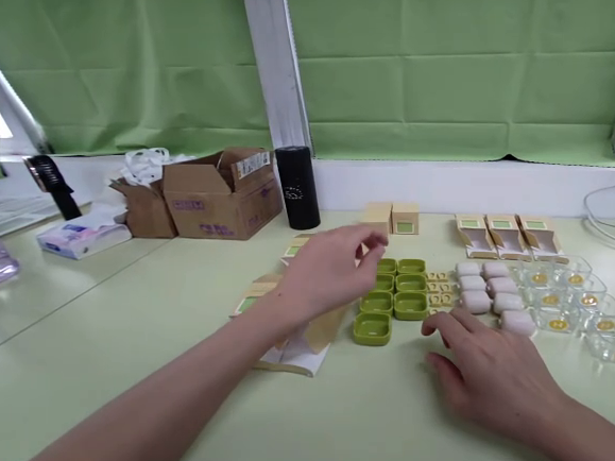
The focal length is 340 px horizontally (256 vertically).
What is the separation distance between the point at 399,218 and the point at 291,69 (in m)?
0.478

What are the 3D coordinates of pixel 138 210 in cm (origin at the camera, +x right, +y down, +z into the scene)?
(-32.7, -6.2, 77.9)

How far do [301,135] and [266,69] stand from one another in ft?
0.652

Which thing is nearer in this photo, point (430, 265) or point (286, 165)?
point (430, 265)

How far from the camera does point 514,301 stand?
0.423 meters

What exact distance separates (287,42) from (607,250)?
821 millimetres

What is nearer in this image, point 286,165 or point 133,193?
point 286,165

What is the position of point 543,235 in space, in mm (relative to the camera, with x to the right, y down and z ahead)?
(410, 21, 541)

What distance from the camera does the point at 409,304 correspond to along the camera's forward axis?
18.87 inches

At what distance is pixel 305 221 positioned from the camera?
2.427ft

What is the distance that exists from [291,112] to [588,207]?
0.707 m

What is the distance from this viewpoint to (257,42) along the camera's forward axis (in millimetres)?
660

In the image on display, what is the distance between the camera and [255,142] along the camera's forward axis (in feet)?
2.696

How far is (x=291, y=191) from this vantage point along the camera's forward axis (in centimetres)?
68.9

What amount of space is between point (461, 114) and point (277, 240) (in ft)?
1.734

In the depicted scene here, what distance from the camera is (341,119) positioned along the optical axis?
0.754 metres

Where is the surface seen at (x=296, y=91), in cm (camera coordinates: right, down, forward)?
(-3.1, -40.5, 71.4)

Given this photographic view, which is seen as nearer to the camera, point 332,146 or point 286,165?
point 286,165

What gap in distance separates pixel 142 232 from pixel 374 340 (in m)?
0.576

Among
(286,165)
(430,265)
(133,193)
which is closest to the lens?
(430,265)

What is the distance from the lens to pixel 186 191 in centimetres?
68.8

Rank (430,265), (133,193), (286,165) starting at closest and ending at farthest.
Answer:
(430,265) < (286,165) < (133,193)

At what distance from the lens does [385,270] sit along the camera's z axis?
1.786 feet
